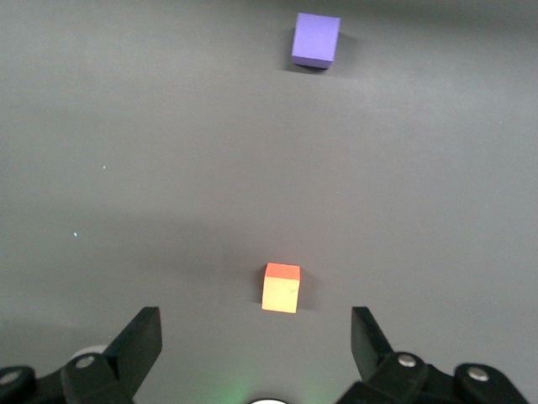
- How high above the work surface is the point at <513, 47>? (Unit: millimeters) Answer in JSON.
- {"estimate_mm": 0}
